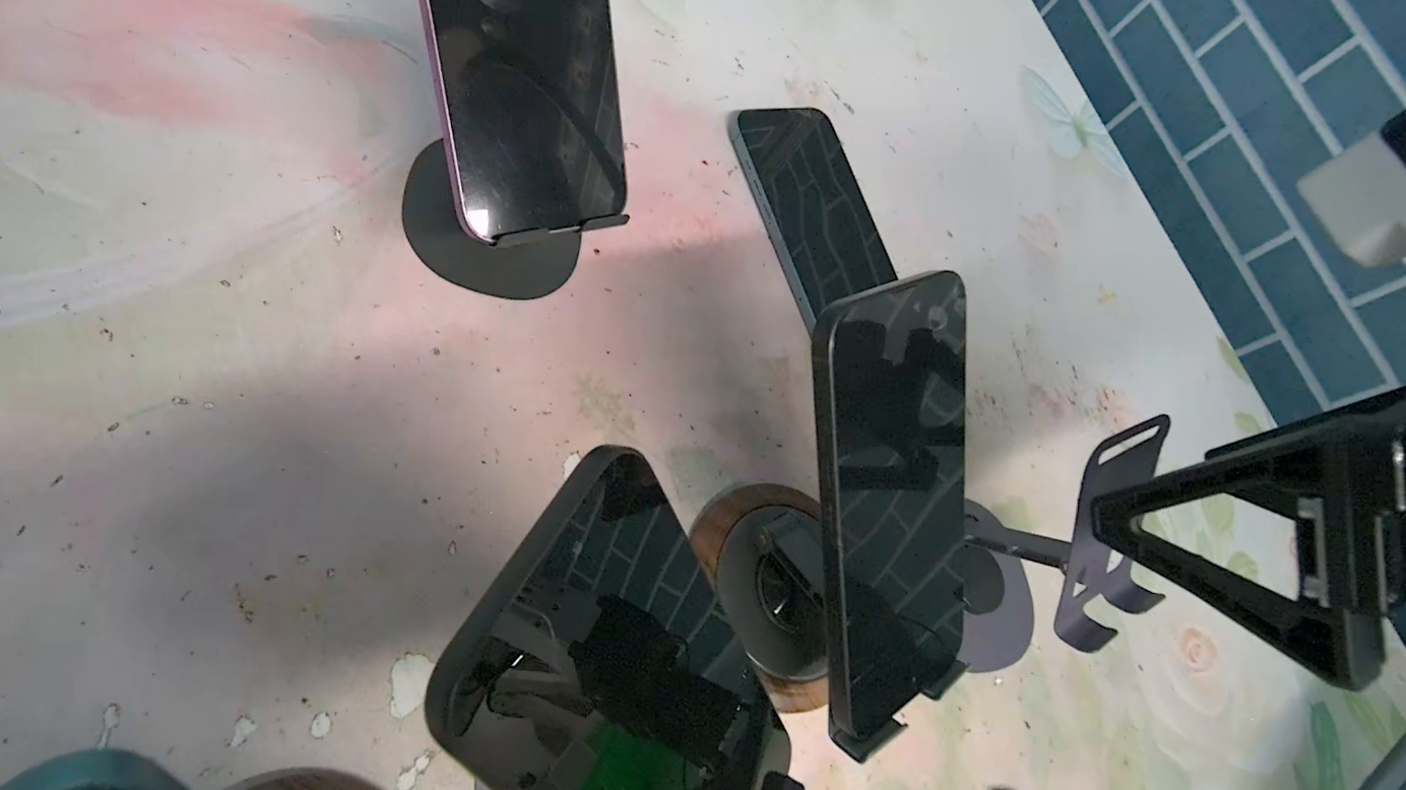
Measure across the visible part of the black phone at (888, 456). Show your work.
Physical size ≈ 15.3 cm
Edge pixels: (888, 285), (888, 738)
Apparent size = 738 - 285 = 453 px
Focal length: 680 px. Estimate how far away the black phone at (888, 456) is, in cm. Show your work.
Distance from the camera = focal length · physical size / apparent size = 680 · 15.3 / 453 = 23.0 cm
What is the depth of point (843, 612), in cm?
22.8
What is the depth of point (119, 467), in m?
0.236
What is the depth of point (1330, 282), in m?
0.518
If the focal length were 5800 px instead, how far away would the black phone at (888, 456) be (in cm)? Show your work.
Distance from the camera = focal length · physical size / apparent size = 5800 · 15.3 / 453 = 195.9 cm
